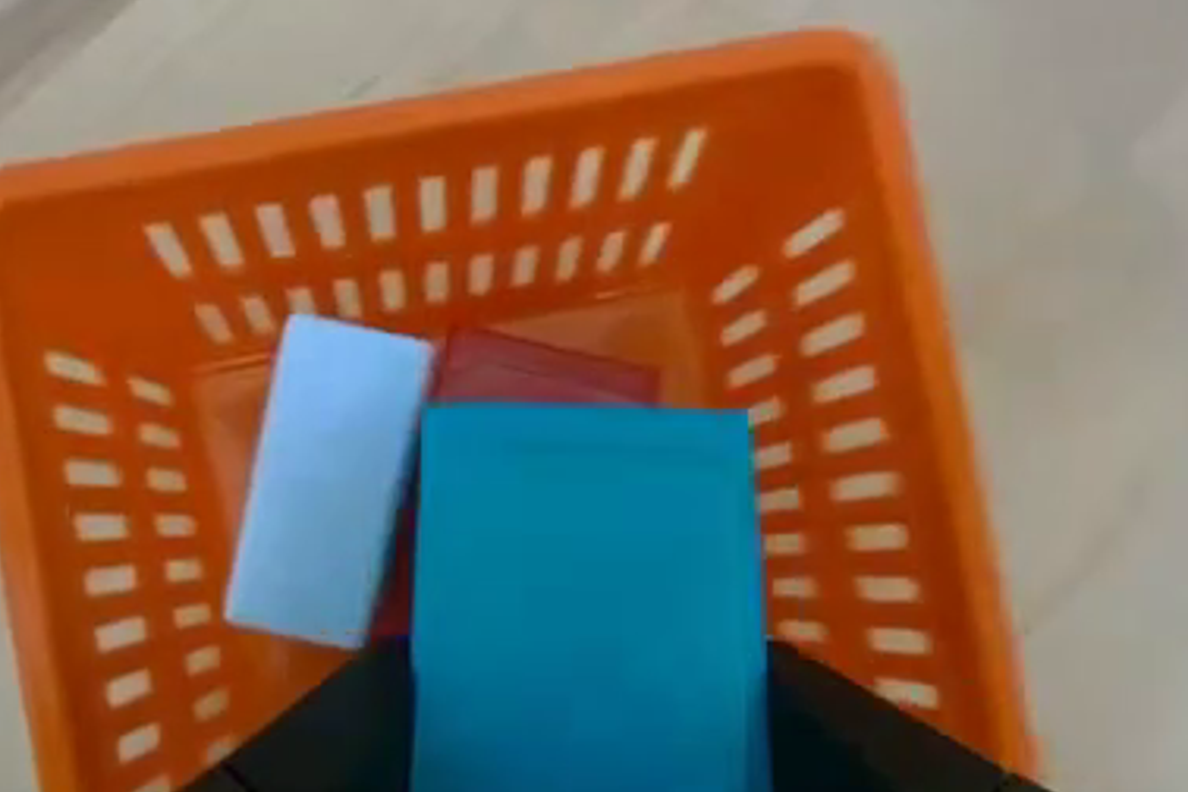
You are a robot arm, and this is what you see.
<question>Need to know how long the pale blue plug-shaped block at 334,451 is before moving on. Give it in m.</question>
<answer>Roughly 0.033 metres.</answer>
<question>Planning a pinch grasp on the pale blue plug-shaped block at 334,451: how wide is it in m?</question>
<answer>0.015 metres</answer>
